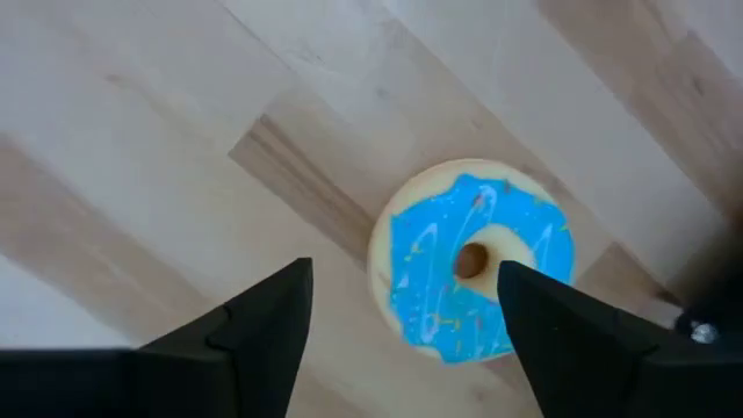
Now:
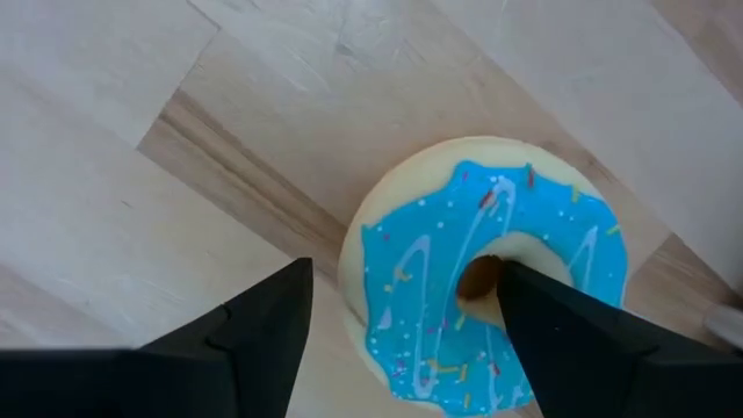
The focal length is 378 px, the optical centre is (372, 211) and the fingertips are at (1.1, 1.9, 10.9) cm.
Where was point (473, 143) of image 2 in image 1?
[469, 163]
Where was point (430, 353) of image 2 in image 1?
[433, 309]
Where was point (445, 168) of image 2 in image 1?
[449, 178]
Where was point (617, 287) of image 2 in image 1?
[567, 267]
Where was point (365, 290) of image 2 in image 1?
[391, 260]
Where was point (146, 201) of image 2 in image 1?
[231, 193]
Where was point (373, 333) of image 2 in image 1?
[394, 291]
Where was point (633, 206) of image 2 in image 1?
[586, 218]
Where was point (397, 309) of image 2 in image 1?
[413, 274]
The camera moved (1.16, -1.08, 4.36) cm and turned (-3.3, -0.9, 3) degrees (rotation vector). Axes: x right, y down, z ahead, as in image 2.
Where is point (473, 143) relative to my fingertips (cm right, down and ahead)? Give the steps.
Same point in image 1: (469, 163)
Lens distortion: small
With the camera's turn undone = (469, 163) rotated by (3.3, 0.9, -3) degrees = (473, 135)
Disparity in y = 135 - 143 = -8 px, too small to triangulate
Depth ≈ 10.3 cm
Right of the camera = (x - centre x) * depth / focal length = (473 - 372) * 10.3 / 378 = 2.8 cm
Down from the camera = (y - centre y) * depth / focal length = (143 - 211) * 10.3 / 378 = -1.9 cm
Offset = (right, down, depth) - fingertips = (2.8, -1.9, 10.3) - (1.1, 1.9, 10.9) = (1.7, -3.8, -0.6) cm
Between the fingers? no
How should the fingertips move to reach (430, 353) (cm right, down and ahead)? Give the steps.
Same point in image 1: (433, 309)
Lens distortion: small
With the camera's turn undone = (433, 309) rotated by (3.3, 0.9, -3) degrees = (443, 283)
Disparity in y = 283 - 353 = -70 px
Pixels from centre = 283 - 211 = 72 px
Depth = (focal length * move down - pixels from centre * move ahead) / disparity = (378 * (-1.08) - 72 * 4.36) / (-70) = (-408.24 - 313.92) / (-70) = -722.16 / (-70) = 10.3 cm
Right of the camera = (x - centre x) * depth / focal length = (430 - 372) * 10.3 / 378 = 1.6 cm
Down from the camera = (y - centre y) * depth / focal length = (353 - 211) * 10.3 / 378 = 3.9 cm
Offset = (right, down, depth) - fingertips = (1.6, 3.9, 10.3) - (1.1, 1.9, 10.9) = (0.5, 2.0, -0.6) cm
Between the fingers? maybe
